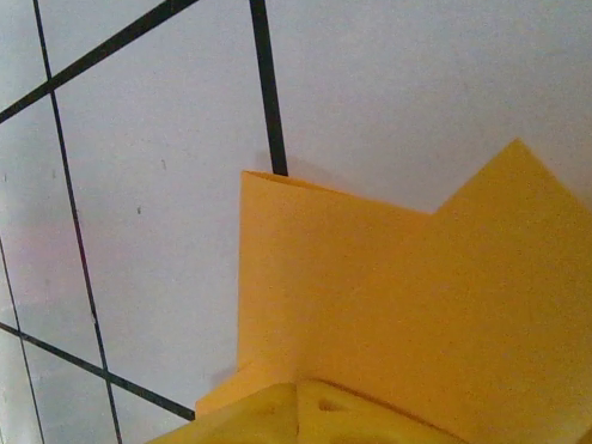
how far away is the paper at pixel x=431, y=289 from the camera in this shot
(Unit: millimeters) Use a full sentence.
The range from the camera to the paper at pixel x=431, y=289 is 69 millimeters.
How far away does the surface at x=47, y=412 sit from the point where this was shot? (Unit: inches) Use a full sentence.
The distance from the camera to the surface at x=47, y=412 is 8.8 inches.
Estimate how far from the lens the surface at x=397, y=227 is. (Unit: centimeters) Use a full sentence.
Along the camera's viewing axis, the surface at x=397, y=227 is 7.2 centimeters out.
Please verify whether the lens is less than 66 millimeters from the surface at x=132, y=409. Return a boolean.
false
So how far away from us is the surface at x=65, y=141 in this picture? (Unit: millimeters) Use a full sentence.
Relative to the camera, the surface at x=65, y=141 sits at a depth of 153 millimeters.
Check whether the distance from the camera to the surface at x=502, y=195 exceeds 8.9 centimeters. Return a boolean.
false
